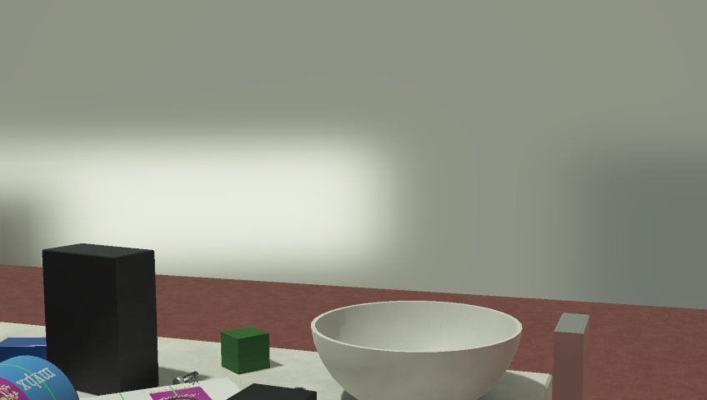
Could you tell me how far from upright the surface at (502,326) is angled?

Roughly 11°

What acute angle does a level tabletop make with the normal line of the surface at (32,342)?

Roughly 88°

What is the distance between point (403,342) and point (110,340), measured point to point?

Roughly 223 mm

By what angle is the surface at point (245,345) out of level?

Roughly 90°

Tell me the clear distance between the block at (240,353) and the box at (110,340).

Roughly 63 mm

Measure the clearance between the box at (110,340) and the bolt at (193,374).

Roughly 13 mm

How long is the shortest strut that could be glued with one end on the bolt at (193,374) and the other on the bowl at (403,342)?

Roughly 109 mm

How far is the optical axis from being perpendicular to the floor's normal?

Roughly 5°

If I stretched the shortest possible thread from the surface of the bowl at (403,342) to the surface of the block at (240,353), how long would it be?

Roughly 70 mm

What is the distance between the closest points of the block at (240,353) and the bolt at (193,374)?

Roughly 32 mm

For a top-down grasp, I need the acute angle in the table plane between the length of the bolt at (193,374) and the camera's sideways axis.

Roughly 67°

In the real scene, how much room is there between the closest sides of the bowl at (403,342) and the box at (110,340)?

Roughly 123 mm

